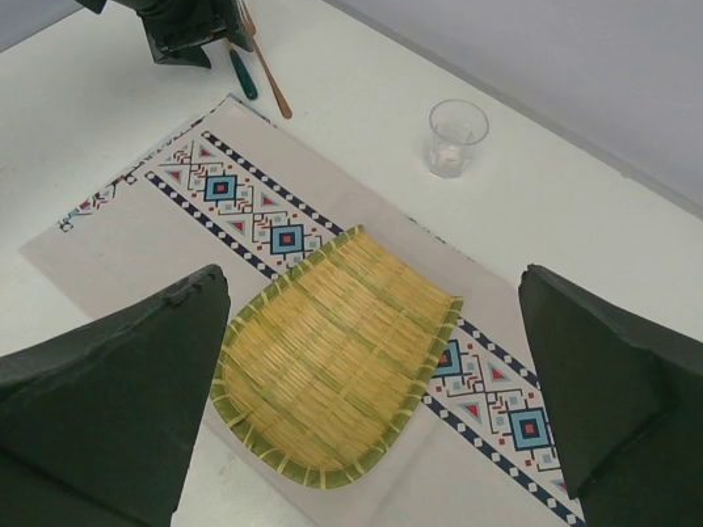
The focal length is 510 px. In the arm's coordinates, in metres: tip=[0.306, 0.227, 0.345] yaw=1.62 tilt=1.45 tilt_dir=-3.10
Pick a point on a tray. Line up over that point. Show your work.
Tray: at (332, 358)
Where the gripper would land: (346, 443)
Gap right in the picture ≈ -0.014 m
Gap up in the picture ≈ 0.072 m
Picture right, in the arm's axes = (cos(yaw), sin(yaw)) = (cos(1.62), sin(1.62)) = (-0.049, 0.999)
Picture up, in the arm's axes = (-sin(yaw), cos(yaw)) = (-0.999, -0.049)
Move = gap right × picture right + gap up × picture up = -0.014 × (-0.049, 0.999) + 0.072 × (-0.999, -0.049) = (-0.071, -0.018) m
New position = tip + move = (0.306, 0.227) + (-0.071, -0.018) = (0.235, 0.209) m
Distance to move = √((-0.071)² + (-0.018)²) = 0.073 m
Lined up before the move (within 0.02 m)? 0.073 ≥ 0.02, so no
